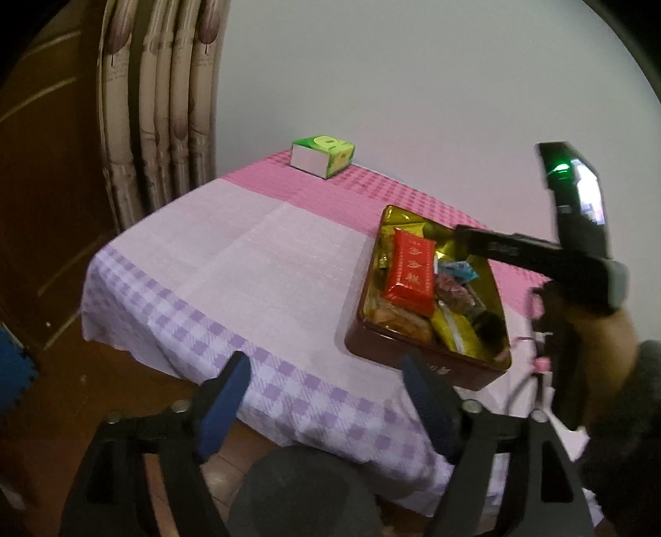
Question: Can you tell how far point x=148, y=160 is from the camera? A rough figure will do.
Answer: Around 22 in

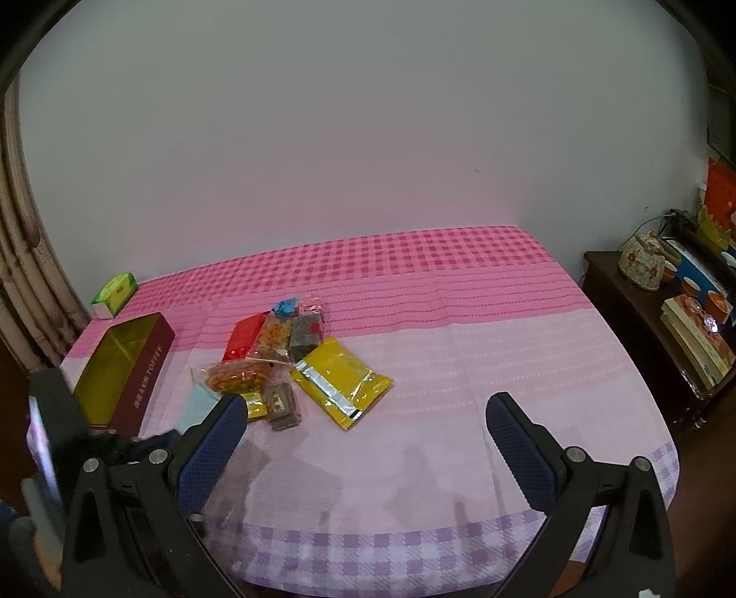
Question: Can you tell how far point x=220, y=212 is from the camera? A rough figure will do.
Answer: Around 21 in

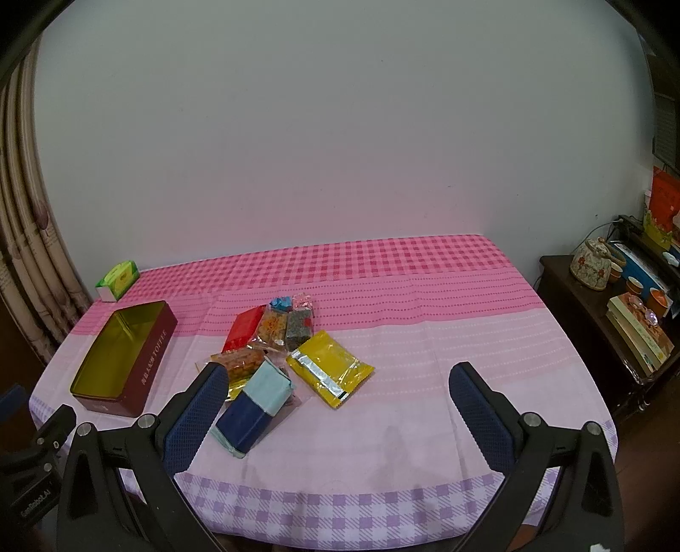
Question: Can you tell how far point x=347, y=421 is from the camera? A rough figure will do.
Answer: Around 11 in

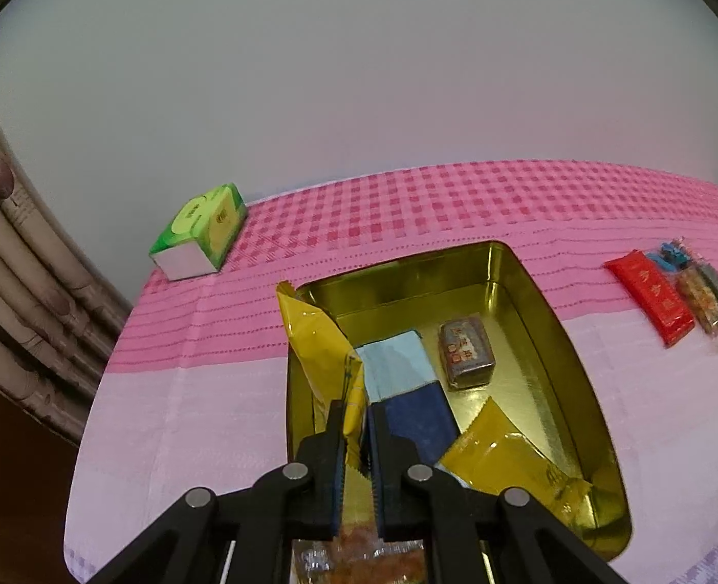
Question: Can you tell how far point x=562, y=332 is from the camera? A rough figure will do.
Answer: Around 6 in

